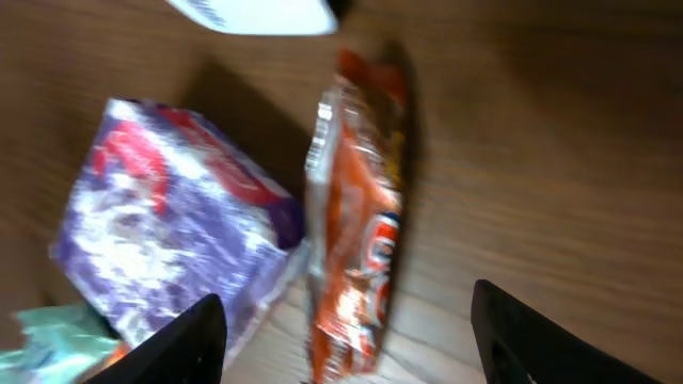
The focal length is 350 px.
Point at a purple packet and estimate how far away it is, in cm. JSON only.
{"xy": [171, 230], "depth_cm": 17.1}
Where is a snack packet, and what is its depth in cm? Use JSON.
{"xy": [358, 245], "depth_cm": 16.4}
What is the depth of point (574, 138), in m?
0.160
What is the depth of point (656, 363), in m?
0.157
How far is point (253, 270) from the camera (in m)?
0.165
